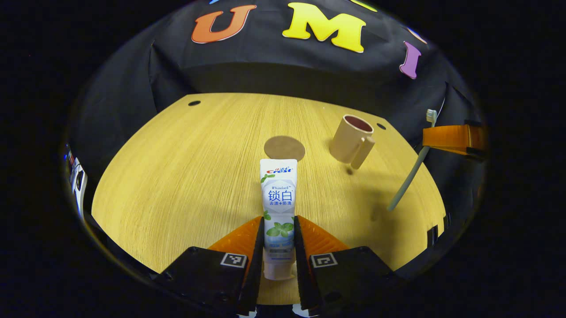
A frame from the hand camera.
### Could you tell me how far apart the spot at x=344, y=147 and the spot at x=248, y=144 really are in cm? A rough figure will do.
Around 21 cm.

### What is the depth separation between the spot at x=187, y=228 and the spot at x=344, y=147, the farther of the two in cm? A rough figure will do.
Around 12 cm.

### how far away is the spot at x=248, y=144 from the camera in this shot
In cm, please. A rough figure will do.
Around 30 cm.

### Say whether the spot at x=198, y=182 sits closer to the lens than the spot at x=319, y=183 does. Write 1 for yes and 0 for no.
1

